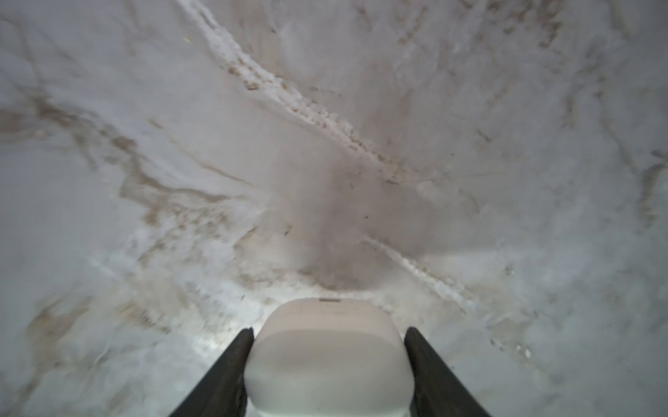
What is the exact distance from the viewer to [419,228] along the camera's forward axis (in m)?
0.121

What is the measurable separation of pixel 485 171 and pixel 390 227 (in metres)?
0.051

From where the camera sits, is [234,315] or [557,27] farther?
[234,315]

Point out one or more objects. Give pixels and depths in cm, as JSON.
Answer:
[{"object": "white charging case", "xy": [328, 362], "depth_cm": 7.4}]

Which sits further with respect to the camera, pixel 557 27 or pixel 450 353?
pixel 450 353

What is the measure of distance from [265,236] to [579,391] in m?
0.188

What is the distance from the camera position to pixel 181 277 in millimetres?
134

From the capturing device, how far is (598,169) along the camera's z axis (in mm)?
111

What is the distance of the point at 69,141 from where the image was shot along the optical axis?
12.4cm

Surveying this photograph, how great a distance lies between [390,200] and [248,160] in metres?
0.075

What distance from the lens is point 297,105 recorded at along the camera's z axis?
11.4 cm

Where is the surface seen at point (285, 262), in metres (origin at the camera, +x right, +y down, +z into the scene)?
(-0.027, 0.028, 0.128)

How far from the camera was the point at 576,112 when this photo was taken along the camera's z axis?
0.107m

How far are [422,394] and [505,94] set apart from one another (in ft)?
0.395

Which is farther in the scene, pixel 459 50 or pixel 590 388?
pixel 590 388

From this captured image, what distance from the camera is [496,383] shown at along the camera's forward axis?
0.436ft

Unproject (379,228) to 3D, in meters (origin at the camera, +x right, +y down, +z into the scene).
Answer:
(0.023, 0.009, 0.122)

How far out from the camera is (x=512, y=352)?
129mm
